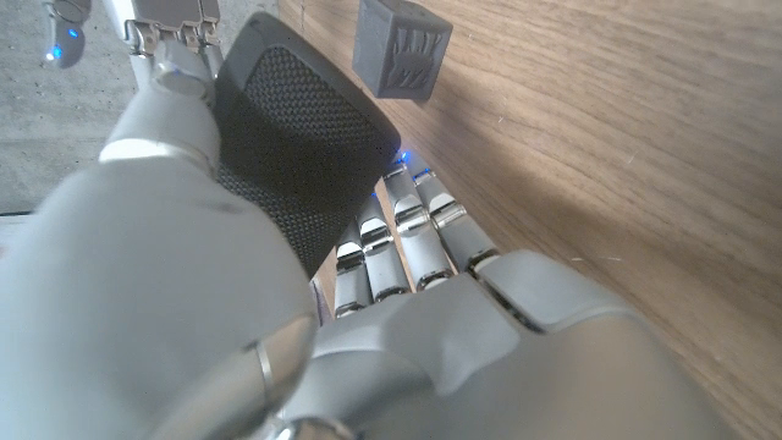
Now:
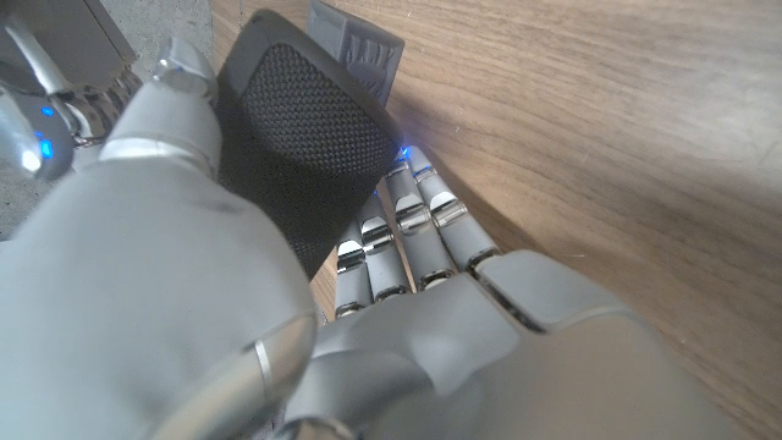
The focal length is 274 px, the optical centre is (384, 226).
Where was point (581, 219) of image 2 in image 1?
[620, 222]
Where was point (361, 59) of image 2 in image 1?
[407, 49]
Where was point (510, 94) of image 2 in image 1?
[556, 86]
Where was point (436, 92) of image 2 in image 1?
[481, 80]
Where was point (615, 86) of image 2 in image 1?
[672, 82]
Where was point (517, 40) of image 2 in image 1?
[568, 28]
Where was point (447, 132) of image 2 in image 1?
[490, 122]
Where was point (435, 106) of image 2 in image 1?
[479, 95]
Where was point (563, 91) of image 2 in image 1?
[614, 85]
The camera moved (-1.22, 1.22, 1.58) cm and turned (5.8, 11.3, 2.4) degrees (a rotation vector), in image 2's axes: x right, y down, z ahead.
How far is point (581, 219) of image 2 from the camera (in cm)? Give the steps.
In image 1: (620, 222)
Lens distortion: small
Without the rotation = (620, 222) rotated by (-5.8, -11.3, -2.4) degrees = (539, 241)
Disparity in x = 539 − 581 = -42 px
Pixels from centre = 539 − 384 = 155 px
Depth = (focal length × move right − pixels from centre × move ahead) ÷ disparity = (274 × (-1.22) − 155 × 1.58) ÷ (-42) = (-334.28 − 244.9) ÷ (-42) = -579.18 ÷ (-42) = 13.8 cm
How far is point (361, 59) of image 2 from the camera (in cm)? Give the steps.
In image 1: (407, 49)
Lens distortion: small, but non-square pixels can throw off triangulation
Depth by eye ≈ 20.0 cm
